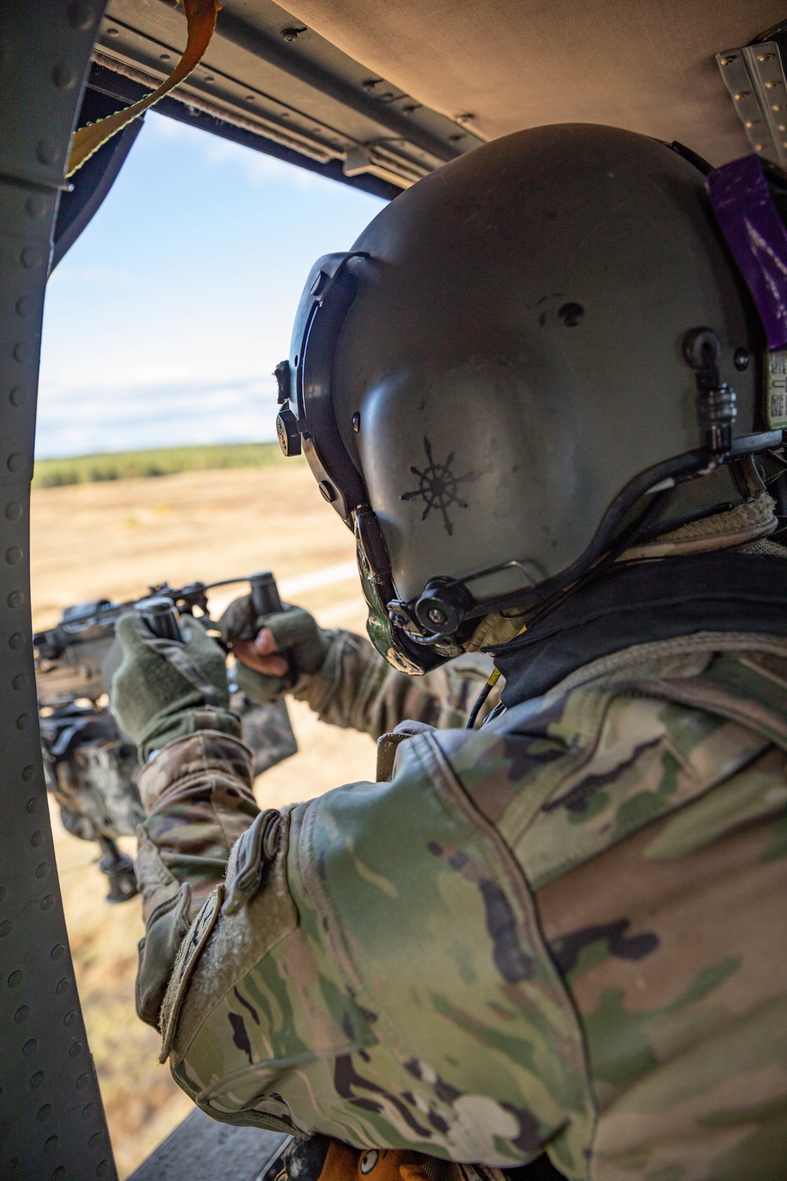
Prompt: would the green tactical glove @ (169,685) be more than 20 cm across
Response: no

